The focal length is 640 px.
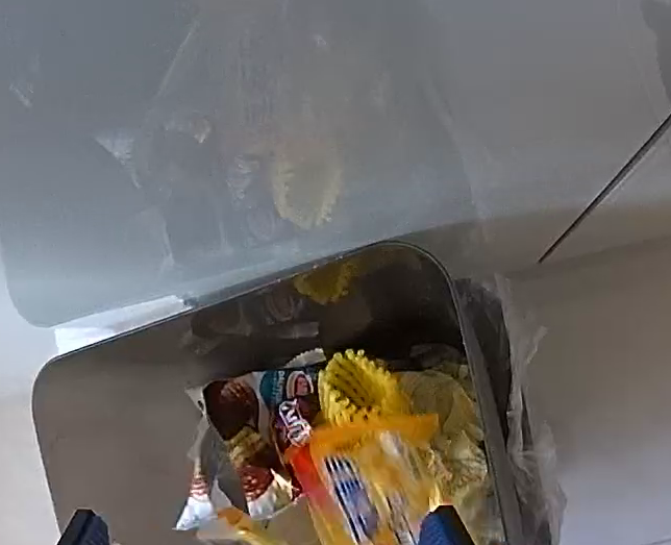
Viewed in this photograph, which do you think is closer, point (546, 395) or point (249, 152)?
point (249, 152)

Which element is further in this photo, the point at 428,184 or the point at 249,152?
the point at 428,184

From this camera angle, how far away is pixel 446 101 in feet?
0.334

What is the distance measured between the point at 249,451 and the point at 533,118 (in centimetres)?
23.4

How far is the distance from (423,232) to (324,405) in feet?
0.396

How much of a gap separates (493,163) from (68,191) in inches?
3.81

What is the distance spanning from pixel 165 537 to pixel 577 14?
0.310 metres

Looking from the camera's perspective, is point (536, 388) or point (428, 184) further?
point (536, 388)

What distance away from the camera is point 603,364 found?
540mm

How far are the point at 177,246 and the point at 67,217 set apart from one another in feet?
0.155

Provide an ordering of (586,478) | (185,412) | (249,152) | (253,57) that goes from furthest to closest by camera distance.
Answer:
(586,478)
(185,412)
(249,152)
(253,57)

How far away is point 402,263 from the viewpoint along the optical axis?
0.721 feet

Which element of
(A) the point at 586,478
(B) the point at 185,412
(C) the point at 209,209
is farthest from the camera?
(A) the point at 586,478

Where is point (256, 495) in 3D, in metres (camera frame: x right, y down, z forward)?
(-0.037, 0.107, 0.294)

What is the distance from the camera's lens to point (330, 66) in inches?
3.14

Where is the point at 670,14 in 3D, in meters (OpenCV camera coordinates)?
(0.049, -0.039, 0.079)

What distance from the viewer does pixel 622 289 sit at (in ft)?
1.780

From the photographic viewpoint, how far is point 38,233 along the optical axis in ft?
0.373

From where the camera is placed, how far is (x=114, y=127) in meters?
0.079

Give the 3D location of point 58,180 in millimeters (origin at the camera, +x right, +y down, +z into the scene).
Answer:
(-42, -15, 92)

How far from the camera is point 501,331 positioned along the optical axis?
1.104 ft

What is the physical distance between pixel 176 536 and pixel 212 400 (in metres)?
0.077

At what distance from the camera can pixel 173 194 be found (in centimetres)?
11.5
